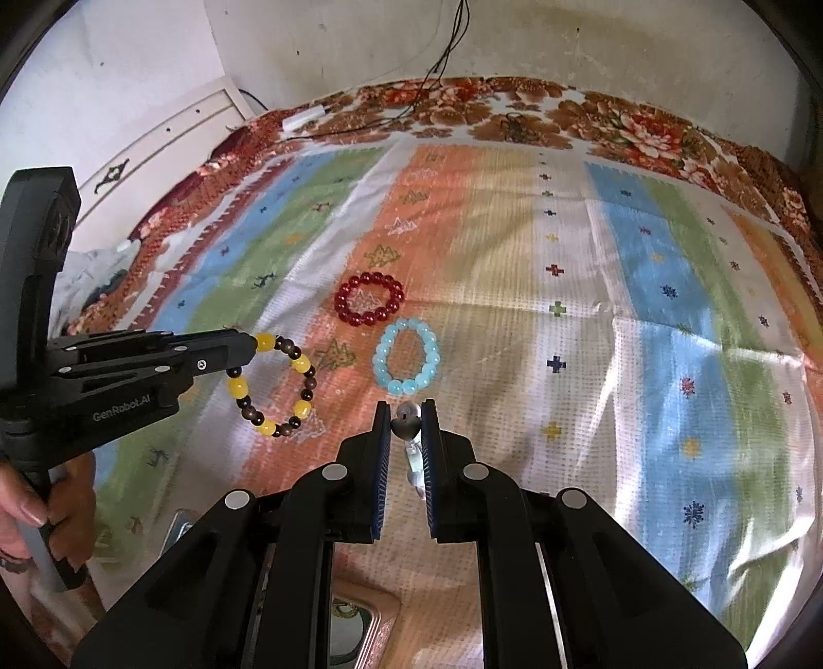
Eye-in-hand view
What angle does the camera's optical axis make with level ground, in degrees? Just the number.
53
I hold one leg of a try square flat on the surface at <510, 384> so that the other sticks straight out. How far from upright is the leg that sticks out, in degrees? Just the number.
0
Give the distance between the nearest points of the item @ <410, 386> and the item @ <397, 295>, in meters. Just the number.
0.01
